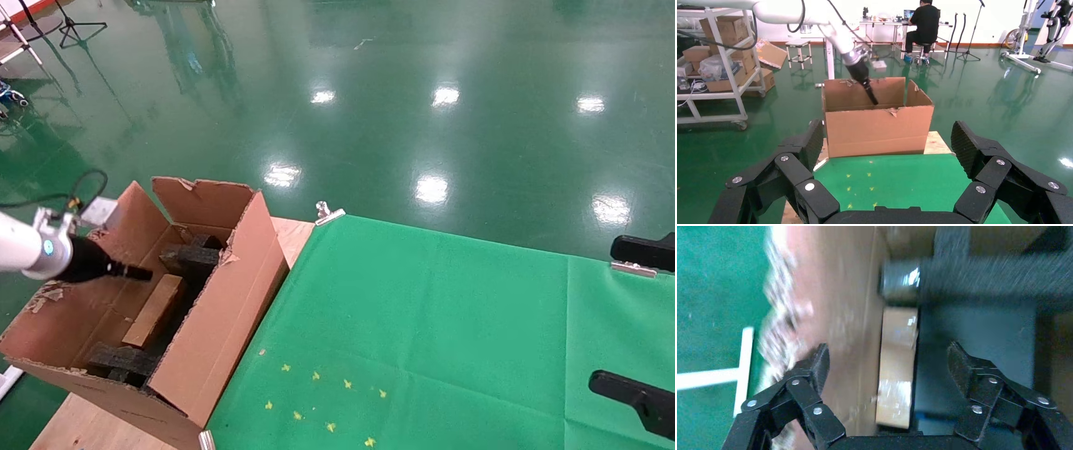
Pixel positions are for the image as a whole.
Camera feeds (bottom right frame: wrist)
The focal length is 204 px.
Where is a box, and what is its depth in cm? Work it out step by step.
Location: (896, 365)
Edge pixels: (880, 366), (914, 368)
Size in pixels = √((914 - 880)² + (368 - 366)²) = 34 px
Real size ≈ 4.9 cm
Distance = focal length × real size / size in pixels = 204 × 4.9 / 34 = 29.4 cm
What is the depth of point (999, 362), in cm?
29.9
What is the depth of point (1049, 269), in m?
0.21
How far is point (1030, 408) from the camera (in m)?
0.09
